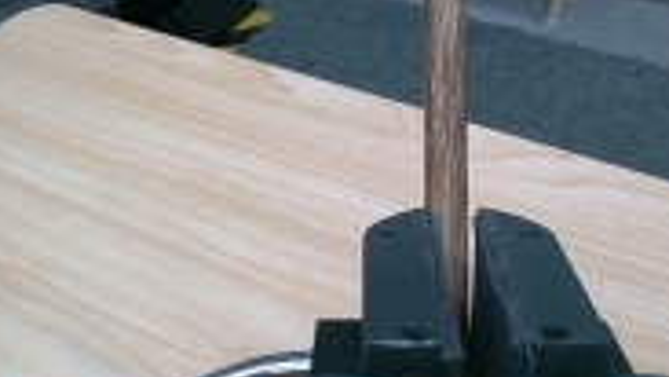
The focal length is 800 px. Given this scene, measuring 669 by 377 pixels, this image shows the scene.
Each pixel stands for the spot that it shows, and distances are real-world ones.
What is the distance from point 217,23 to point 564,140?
27.85 inches

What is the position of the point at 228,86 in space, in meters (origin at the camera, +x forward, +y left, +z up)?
(0.452, 0.058, 0.057)

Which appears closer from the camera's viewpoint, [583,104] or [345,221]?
[345,221]

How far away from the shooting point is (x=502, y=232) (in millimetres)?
96

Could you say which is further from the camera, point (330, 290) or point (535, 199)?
point (535, 199)

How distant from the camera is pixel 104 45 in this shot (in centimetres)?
49.4

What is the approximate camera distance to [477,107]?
1.343 meters

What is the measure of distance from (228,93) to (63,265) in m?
0.135

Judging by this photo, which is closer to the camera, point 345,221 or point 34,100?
point 345,221

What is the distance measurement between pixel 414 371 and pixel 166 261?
29.7cm

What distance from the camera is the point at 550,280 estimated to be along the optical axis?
85mm

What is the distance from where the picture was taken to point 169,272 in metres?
0.355

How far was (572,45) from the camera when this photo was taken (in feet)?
4.728

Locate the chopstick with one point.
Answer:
[447, 9]

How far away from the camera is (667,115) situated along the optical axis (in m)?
1.275

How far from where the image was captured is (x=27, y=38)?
50.9 centimetres

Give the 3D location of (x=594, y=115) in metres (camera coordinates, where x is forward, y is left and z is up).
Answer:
(1.296, -0.431, 0.120)

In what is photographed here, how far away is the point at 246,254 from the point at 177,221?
0.042 meters
